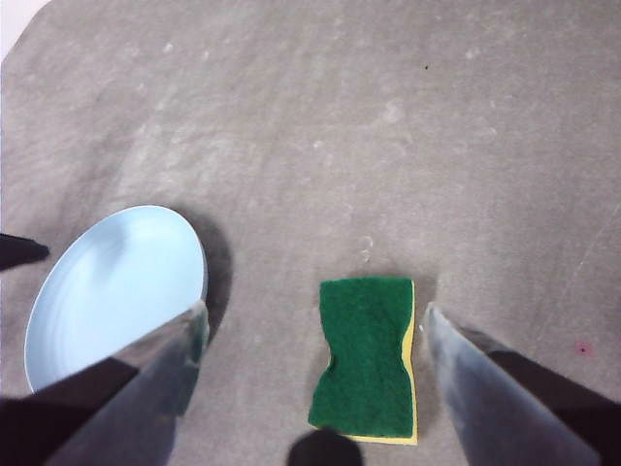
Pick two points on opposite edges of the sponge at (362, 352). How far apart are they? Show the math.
Actual span ≈ 10.3 cm
Opposite edges: (362, 277), (362, 441)
Span in the image = 441 - 277 = 164 px
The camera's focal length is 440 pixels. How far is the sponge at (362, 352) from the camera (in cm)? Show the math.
Depth = focal length × actual span / span in the image = 440 × 10.3 / 164 = 27.6 cm
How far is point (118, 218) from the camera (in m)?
0.447
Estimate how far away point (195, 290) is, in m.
0.386
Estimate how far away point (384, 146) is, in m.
0.390
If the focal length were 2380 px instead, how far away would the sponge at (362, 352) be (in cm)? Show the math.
Depth = focal length × actual span / span in the image = 2380 × 10.3 / 164 = 149.5 cm
